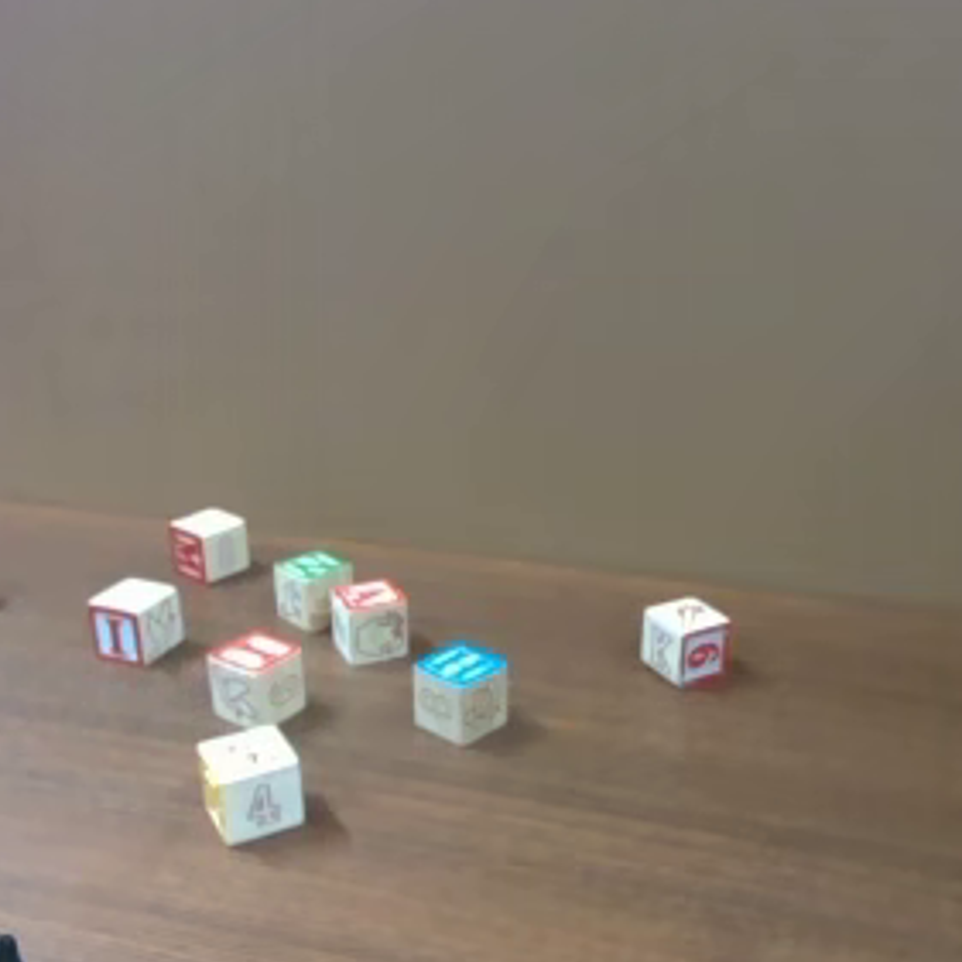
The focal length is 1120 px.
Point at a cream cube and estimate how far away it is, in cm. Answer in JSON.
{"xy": [686, 628], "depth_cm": 51.7}
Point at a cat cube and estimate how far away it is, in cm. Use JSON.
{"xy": [138, 628], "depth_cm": 52.4}
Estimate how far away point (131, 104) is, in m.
0.600
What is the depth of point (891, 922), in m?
0.380
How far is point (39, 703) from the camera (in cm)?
49.8
